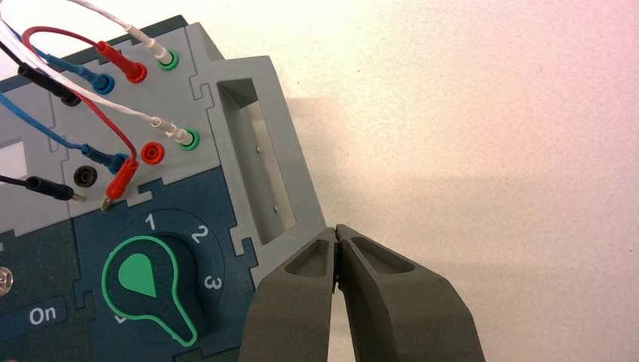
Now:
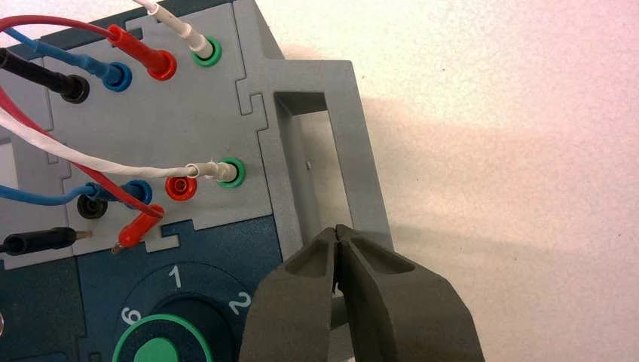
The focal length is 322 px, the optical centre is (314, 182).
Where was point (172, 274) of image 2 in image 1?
[147, 220]
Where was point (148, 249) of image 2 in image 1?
[129, 204]
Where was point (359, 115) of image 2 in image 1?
[276, 90]
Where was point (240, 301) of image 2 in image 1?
[200, 232]
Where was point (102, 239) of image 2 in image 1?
[92, 202]
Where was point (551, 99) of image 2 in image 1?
[440, 84]
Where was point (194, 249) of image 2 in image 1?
[164, 199]
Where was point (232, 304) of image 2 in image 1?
[194, 235]
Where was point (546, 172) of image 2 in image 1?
[445, 138]
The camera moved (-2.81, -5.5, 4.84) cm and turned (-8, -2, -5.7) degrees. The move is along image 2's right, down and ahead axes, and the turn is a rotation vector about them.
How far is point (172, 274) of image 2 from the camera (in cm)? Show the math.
In image 1: (147, 220)
Lens distortion: small
Without the rotation = (147, 220) rotated by (8, 2, 5.7) degrees = (161, 159)
Shift in y = 159 - 274 = -115 px
Pixels from centre = 159 - 182 = -23 px
Depth = (focal length * move down - pixels from centre * move ahead) / shift = (322 * (-5.5) - (-23) * 4.84) / (-115) = (-1771 - (-111.32)) / (-115) = -1659.68 / (-115) = 14.4 cm
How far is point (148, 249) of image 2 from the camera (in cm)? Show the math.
In image 1: (129, 204)
Lens distortion: small
Without the rotation = (129, 204) rotated by (8, 2, 5.7) degrees = (144, 141)
Shift in y = 141 - 249 = -108 px
Pixels from centre = 141 - 182 = -41 px
Depth = (focal length * move down - pixels from centre * move ahead) / shift = (322 * (-5.5) - (-41) * 4.84) / (-108) = (-1771 - (-198.44)) / (-108) = -1572.56 / (-108) = 14.6 cm
